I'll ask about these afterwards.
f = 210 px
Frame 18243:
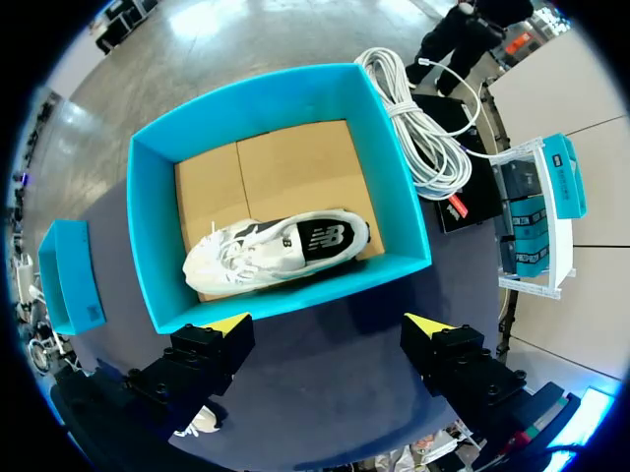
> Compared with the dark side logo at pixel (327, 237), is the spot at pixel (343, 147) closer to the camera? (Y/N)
N
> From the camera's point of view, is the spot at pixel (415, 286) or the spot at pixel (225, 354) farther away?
The spot at pixel (415, 286)
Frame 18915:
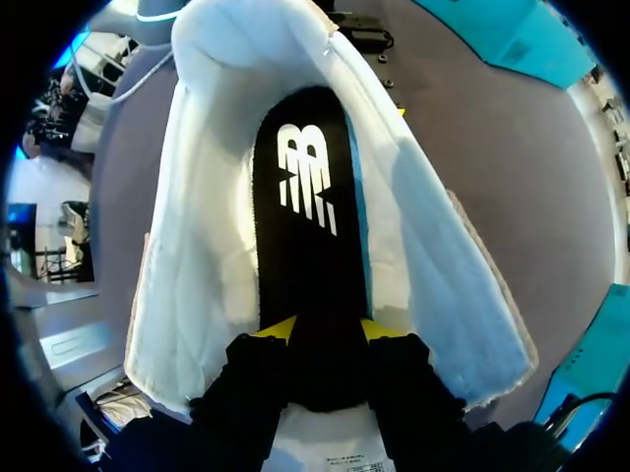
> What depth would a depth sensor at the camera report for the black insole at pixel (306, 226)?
0.099 m
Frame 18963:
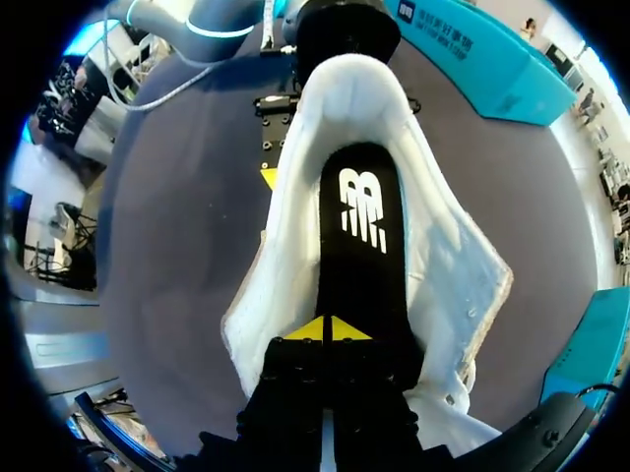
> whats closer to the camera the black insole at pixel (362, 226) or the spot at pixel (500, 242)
The black insole at pixel (362, 226)
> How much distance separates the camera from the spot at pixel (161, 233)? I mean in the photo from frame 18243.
0.255 m
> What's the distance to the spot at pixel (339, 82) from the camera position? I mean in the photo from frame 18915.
0.054 m
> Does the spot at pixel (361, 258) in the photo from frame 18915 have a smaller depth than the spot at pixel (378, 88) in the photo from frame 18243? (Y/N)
Y
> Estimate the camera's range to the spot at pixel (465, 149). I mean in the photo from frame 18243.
0.284 m
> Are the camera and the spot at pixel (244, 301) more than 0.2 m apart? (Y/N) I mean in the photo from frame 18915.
N
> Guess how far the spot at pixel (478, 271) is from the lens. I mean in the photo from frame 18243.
0.391 m
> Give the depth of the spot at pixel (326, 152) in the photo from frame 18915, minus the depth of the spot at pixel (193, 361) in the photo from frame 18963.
-0.060 m
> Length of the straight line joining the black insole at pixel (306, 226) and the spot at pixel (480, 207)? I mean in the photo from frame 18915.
0.126 m
